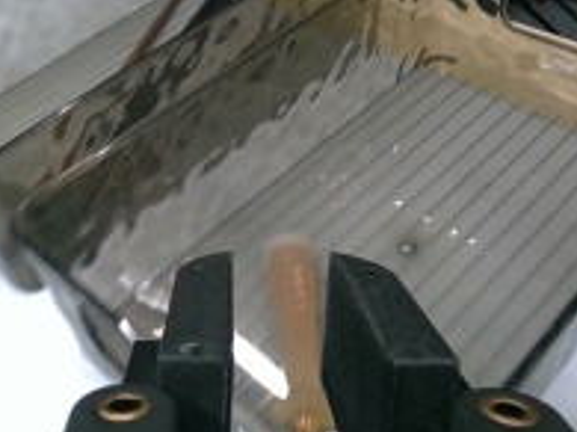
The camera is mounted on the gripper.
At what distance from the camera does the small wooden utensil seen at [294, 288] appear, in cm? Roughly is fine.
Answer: About 27cm.
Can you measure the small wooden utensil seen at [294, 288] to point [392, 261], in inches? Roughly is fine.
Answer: About 2in.
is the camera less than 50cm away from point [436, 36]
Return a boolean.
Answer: True
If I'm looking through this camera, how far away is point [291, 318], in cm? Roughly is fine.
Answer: About 26cm.
